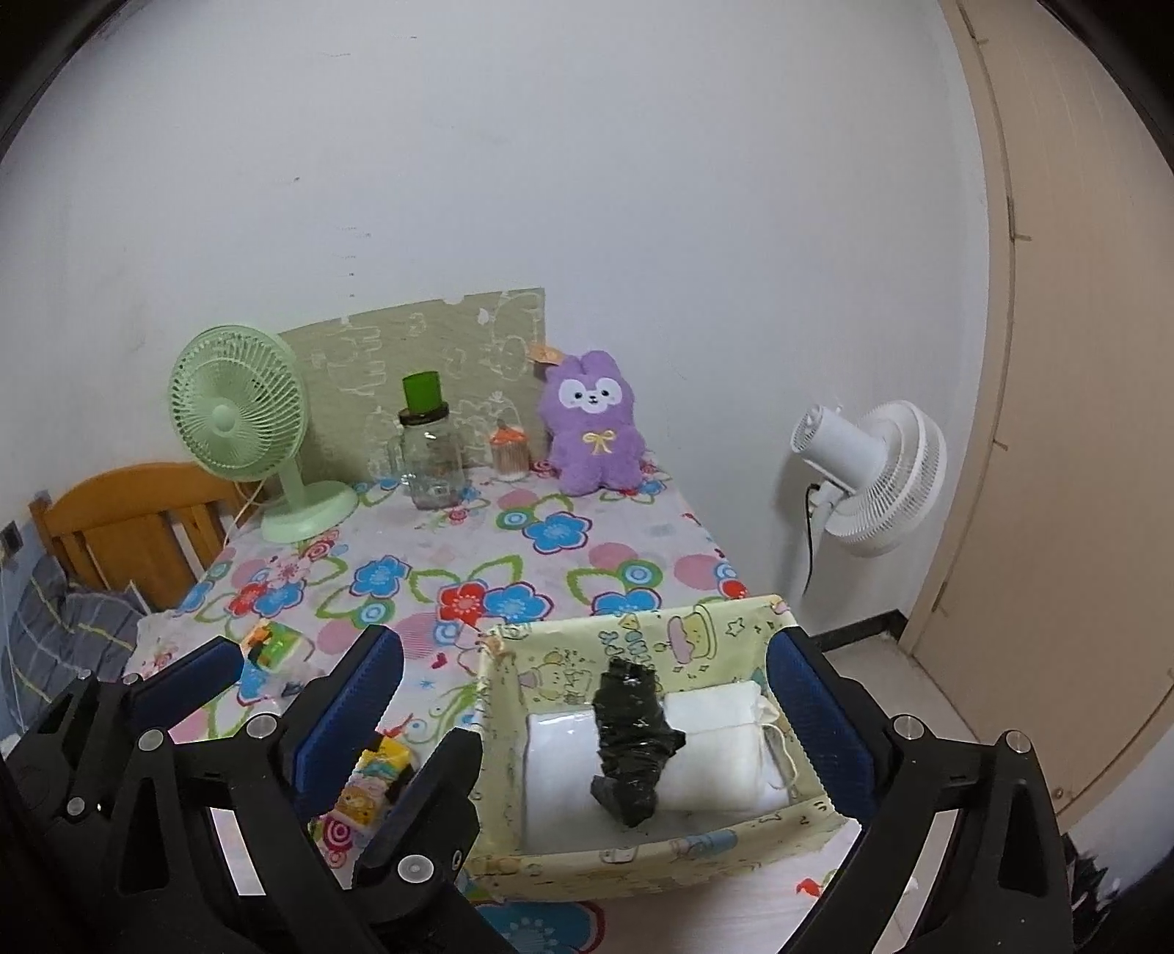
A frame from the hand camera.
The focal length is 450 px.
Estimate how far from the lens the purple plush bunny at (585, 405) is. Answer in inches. 24.6
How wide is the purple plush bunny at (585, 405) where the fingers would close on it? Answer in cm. 11.9
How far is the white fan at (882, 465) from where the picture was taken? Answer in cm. 63.1
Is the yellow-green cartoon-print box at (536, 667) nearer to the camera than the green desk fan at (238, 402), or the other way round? yellow-green cartoon-print box
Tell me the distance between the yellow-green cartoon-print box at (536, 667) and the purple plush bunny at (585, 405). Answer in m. 0.422
